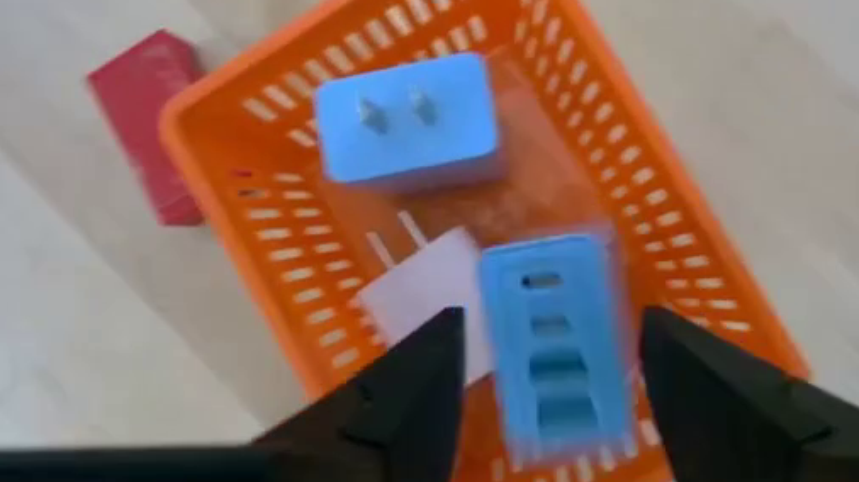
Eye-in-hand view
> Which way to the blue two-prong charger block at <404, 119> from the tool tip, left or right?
left
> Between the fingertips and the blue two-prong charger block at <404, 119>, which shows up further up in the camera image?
the blue two-prong charger block at <404, 119>
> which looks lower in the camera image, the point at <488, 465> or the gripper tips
the point at <488, 465>
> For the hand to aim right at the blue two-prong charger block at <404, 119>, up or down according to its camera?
up
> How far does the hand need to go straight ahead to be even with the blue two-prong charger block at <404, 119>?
1.8 in
